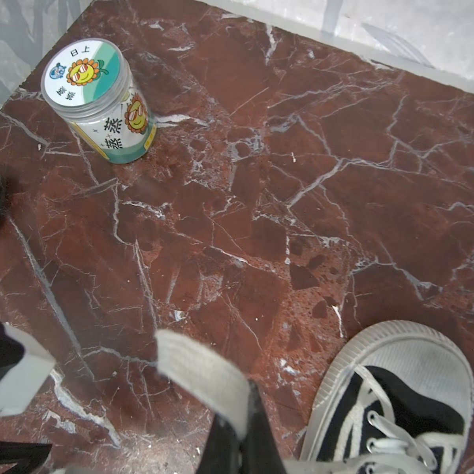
Q1. If the left and right halves of the photo were swapped, would the sneaker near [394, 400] end up in the left half? Answer in JSON.
A1. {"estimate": "yes"}

Q2. The sneaker sits toward which compass direction, west or east, if this photo was taken with the camera level and looking south? Answer in JSON.
A2. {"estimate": "west"}

